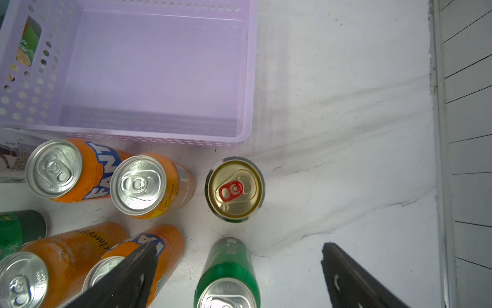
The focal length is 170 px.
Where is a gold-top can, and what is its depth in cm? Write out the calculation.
Location: (235, 188)
Endpoints: (212, 211), (257, 166)
Size in the image = sqrt((257 - 212)**2 + (211 - 166)**2) = 64 px
True size ~ 6.0 cm
Depth = focal length * true size / size in the image = 170 * 6.0 / 64 = 15.9 cm
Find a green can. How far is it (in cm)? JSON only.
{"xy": [229, 266], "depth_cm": 17.2}
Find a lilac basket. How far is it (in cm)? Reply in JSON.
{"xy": [149, 137], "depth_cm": 22.3}
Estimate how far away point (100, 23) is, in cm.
32.8
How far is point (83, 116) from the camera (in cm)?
29.5
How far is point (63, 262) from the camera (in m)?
0.168
